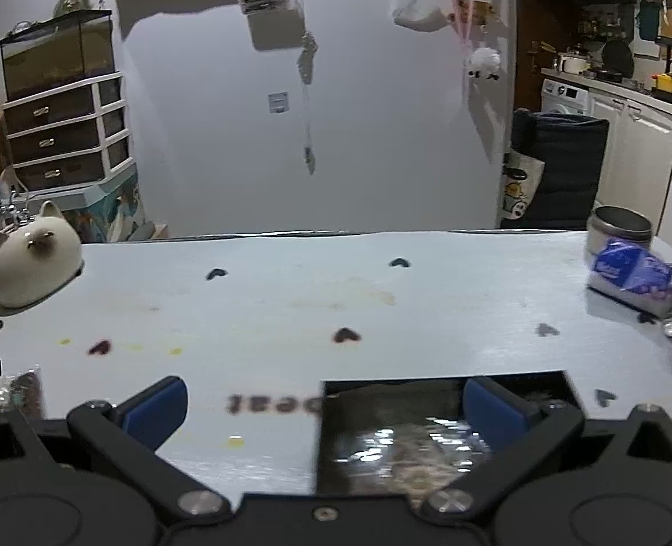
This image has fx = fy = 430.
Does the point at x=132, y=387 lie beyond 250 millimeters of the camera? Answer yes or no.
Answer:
Yes
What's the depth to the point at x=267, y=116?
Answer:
Looks like 116.5 centimeters.
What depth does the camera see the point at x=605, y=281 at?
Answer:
Maybe 48.9 centimeters.
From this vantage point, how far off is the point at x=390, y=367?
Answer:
Around 42.2 centimeters.
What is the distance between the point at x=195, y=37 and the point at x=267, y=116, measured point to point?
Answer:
I get 32.2 centimeters.
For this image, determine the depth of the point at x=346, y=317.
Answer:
Close to 49.4 centimeters.
